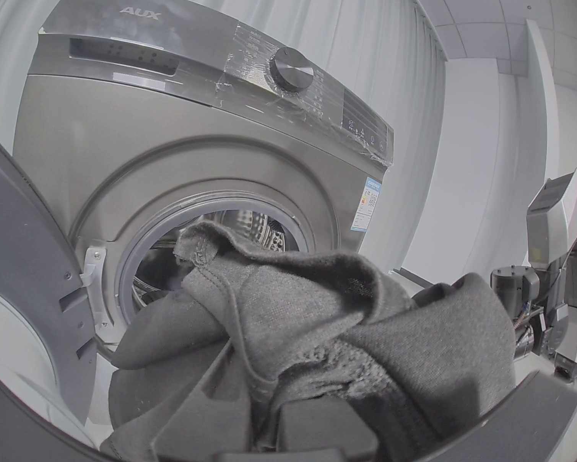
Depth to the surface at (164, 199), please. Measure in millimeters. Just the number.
198
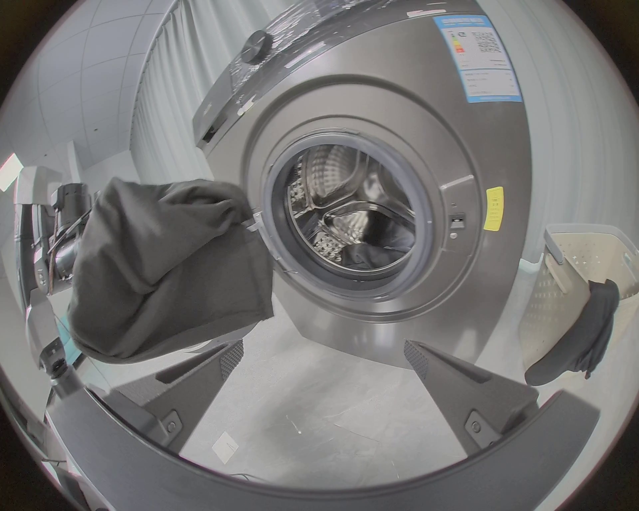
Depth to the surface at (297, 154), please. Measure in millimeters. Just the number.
259
